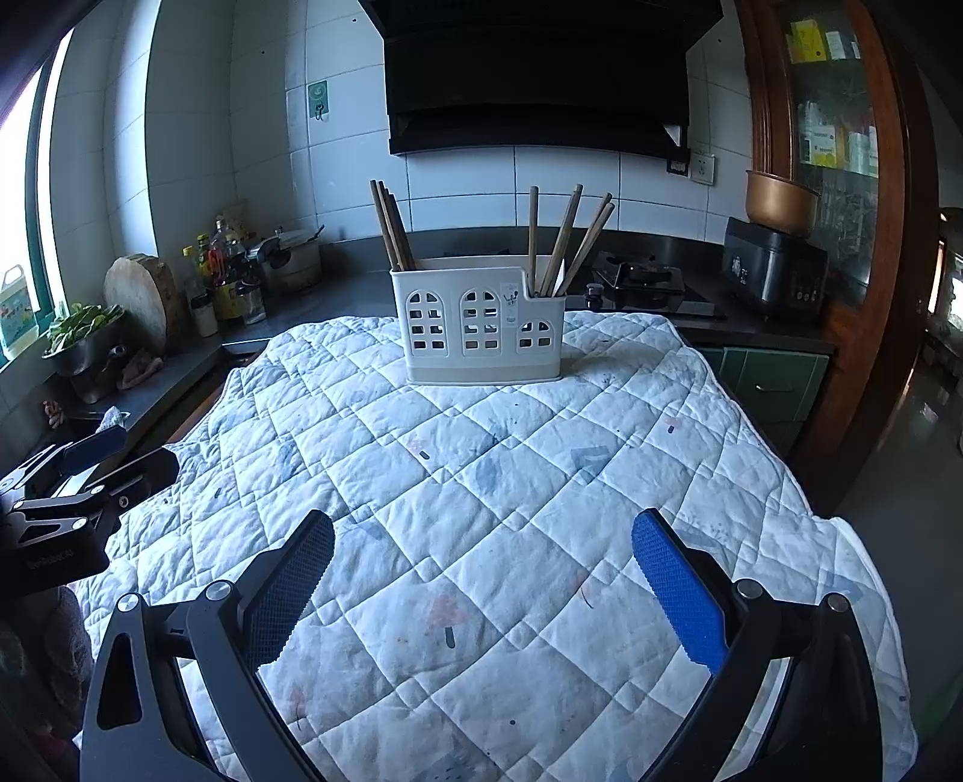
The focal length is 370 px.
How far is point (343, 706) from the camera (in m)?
0.153
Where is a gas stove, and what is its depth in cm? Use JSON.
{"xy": [617, 283], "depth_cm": 81.8}
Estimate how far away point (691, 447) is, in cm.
32.7
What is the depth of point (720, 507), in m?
0.261
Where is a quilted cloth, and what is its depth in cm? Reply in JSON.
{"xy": [483, 628], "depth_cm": 20.1}
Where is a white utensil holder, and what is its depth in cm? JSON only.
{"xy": [473, 326], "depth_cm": 41.0}
